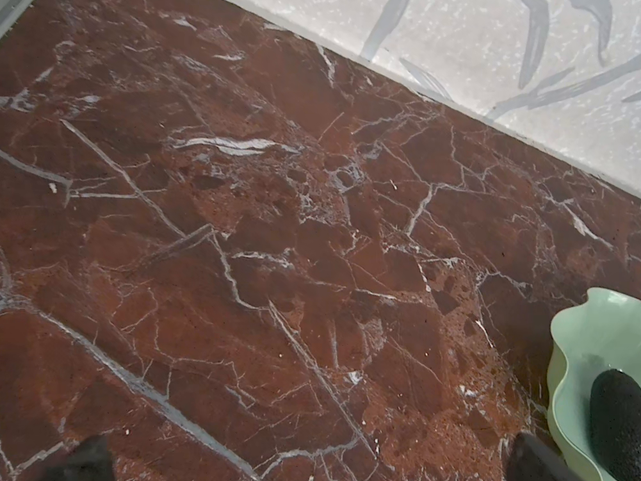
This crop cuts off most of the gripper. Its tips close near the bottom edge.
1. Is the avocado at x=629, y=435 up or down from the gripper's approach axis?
down
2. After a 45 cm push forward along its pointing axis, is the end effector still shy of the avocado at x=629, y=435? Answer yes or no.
no
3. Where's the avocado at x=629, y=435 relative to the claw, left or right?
right
